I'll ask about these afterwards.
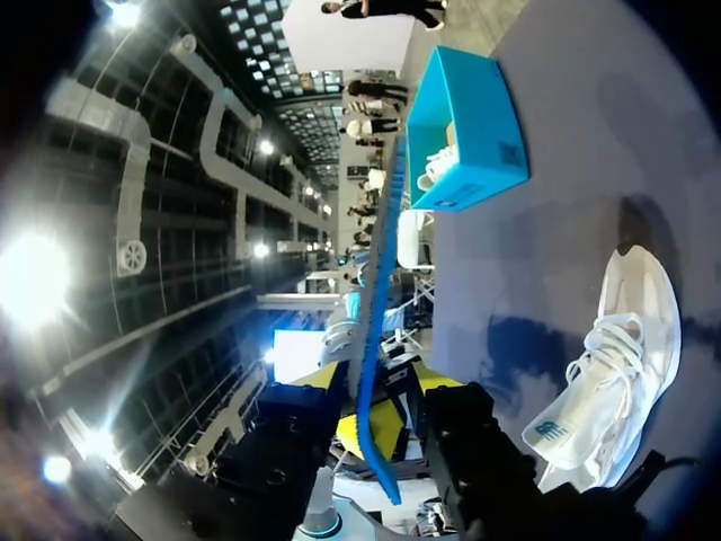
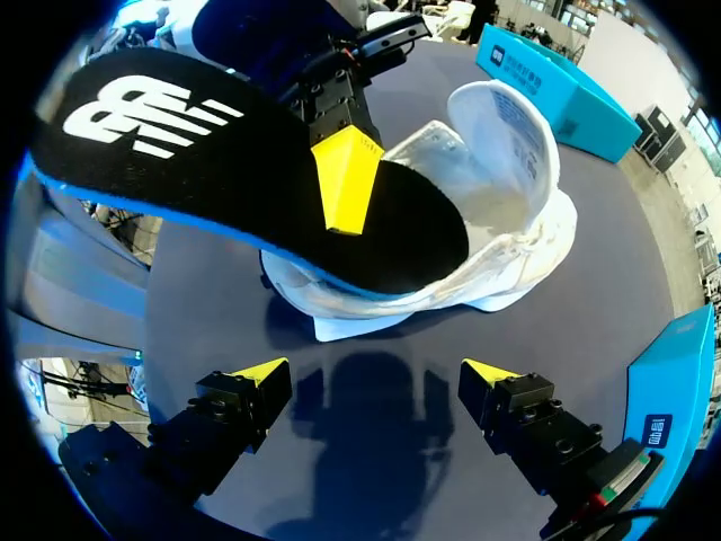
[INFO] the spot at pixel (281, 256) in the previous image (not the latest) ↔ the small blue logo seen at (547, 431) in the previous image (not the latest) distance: 8.0 metres
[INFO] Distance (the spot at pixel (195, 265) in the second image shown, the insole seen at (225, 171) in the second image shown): 0.2 metres
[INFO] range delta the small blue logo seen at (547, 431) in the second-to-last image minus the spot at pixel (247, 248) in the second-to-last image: -6.2 metres
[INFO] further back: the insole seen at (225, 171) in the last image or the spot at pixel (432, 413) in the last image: The spot at pixel (432, 413) in the last image
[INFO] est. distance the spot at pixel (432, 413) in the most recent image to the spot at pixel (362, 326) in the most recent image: 0.1 metres
